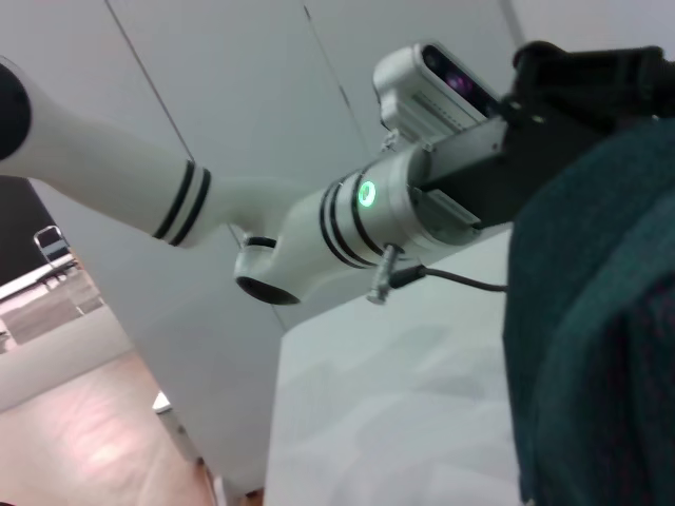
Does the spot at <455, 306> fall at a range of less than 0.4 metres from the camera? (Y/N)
N
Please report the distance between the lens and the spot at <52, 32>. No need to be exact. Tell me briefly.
Looks like 1.3 metres.
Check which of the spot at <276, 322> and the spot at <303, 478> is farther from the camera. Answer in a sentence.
My answer is the spot at <276, 322>.
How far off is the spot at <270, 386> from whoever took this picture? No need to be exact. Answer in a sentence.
It's roughly 1.6 metres from the lens.
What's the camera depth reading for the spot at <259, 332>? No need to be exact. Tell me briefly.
1.6 metres or so.
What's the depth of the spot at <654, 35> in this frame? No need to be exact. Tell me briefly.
0.8 metres or so.
